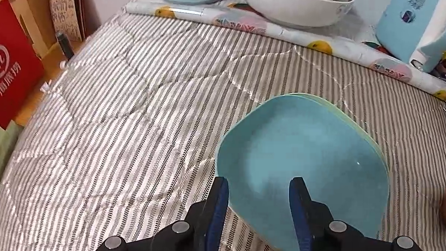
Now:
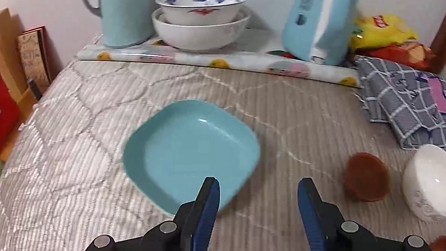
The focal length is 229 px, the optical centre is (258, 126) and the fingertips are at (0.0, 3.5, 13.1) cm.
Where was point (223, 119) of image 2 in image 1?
[344, 124]
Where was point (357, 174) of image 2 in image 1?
out of view
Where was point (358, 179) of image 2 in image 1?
out of view
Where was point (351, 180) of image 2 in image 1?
out of view
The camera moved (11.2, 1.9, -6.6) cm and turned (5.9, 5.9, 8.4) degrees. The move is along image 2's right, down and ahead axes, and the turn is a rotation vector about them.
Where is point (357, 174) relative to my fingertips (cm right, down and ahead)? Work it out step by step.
Match in image 1: out of view, so can't triangulate
Estimated depth ≈ 28.3 cm
Right of the camera ≈ 13.3 cm
Down from the camera ≈ 6.5 cm
Offset = (right, down, depth) - fingertips = (13.3, 6.5, 28.3) - (0.0, 3.5, 13.1) = (13.3, 3.0, 15.2) cm
Would closing now pinch that exact spot? no
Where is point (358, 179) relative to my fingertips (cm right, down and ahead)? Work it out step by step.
Match in image 1: out of view, so can't triangulate
Estimated depth ≈ 27.6 cm
Right of the camera ≈ 13.1 cm
Down from the camera ≈ 7.1 cm
Offset = (right, down, depth) - fingertips = (13.1, 7.1, 27.6) - (0.0, 3.5, 13.1) = (13.1, 3.6, 14.5) cm
Would closing now pinch that exact spot? no
